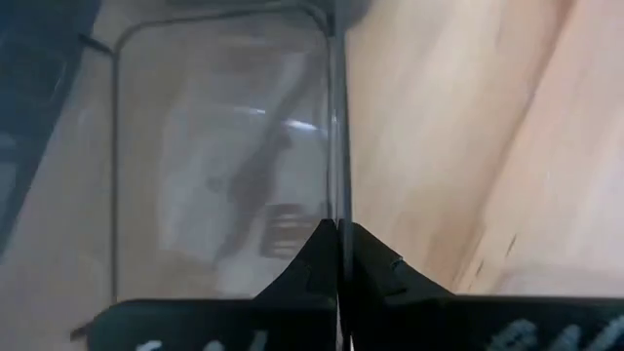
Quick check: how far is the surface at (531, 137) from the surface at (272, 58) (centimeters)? around 18.2 centimeters
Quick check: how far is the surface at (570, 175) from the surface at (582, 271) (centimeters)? around 5.5 centimeters
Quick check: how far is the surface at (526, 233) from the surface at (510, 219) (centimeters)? around 1.1 centimeters
